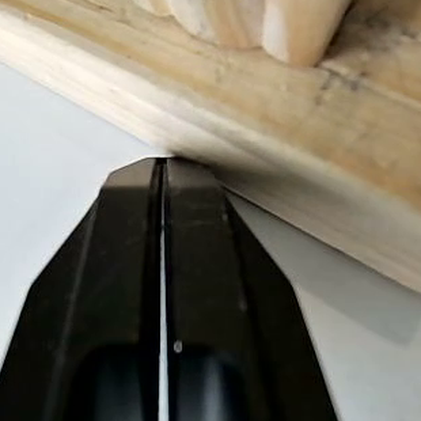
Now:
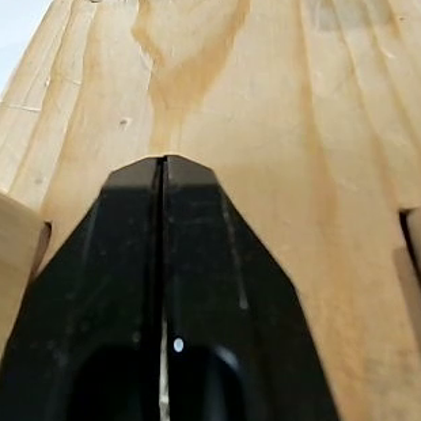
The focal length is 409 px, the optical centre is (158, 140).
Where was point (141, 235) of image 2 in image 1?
on the gripper
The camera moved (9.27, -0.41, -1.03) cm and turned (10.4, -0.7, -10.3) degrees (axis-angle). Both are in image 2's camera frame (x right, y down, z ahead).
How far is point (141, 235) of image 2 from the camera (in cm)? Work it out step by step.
Same point in image 1: it moves with the camera, so can't triangulate
Depth ≈ 6.6 cm
